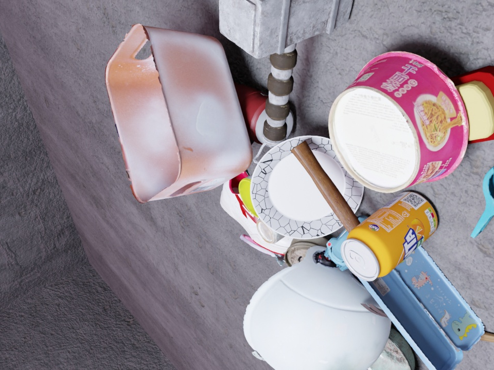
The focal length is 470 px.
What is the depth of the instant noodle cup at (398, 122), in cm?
58.6
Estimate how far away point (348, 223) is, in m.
0.73
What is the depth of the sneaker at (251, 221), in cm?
100.0
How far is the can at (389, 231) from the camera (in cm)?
68.9
